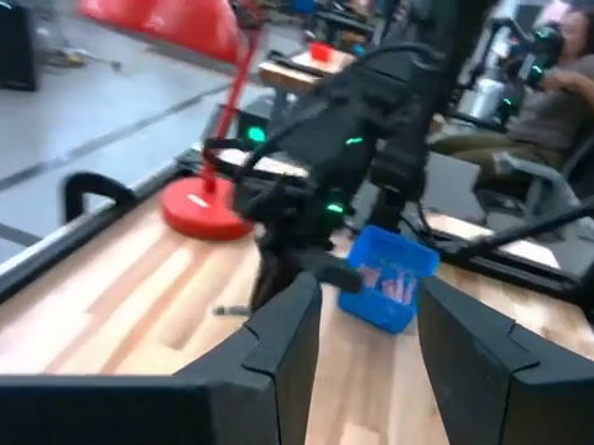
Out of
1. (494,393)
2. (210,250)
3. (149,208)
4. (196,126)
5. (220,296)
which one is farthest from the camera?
(196,126)

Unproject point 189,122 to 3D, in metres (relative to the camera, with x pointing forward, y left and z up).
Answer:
(3.230, 0.827, 0.780)

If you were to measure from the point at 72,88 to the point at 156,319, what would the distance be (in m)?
3.489

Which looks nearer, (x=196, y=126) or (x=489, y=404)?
(x=489, y=404)

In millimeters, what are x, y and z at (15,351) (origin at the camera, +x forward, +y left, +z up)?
(388, 256, -118)

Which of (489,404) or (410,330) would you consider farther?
(410,330)

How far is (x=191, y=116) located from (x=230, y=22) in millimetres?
3224

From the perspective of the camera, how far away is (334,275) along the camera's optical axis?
0.337 m

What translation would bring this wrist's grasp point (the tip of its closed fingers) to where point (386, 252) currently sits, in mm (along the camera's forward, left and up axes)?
(500, -118, -27)

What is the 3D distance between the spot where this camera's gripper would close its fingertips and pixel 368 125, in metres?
0.271

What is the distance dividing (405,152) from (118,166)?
7.261ft

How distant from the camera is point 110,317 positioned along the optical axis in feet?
1.445

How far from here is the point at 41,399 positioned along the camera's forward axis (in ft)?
0.117

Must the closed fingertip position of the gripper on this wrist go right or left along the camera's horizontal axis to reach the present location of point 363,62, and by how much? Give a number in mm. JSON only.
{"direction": "right", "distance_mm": 45}

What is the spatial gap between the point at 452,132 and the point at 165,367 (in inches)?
65.04

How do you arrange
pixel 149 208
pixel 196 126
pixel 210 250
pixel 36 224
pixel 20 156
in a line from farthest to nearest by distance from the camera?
pixel 196 126 → pixel 20 156 → pixel 36 224 → pixel 149 208 → pixel 210 250

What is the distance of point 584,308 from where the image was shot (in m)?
0.623

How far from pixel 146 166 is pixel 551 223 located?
7.680 feet

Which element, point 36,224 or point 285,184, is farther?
point 36,224

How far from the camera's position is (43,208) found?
1.970 m

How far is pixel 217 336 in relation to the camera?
44.5cm

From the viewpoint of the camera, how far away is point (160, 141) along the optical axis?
2830 mm

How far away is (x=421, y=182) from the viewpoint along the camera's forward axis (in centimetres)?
61.1

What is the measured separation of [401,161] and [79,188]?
0.457 m

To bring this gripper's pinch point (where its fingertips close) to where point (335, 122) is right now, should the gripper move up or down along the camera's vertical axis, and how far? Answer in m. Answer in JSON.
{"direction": "up", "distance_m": 0.100}

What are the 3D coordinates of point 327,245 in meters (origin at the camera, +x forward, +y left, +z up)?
(0.406, -0.032, -0.023)

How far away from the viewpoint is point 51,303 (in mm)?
442
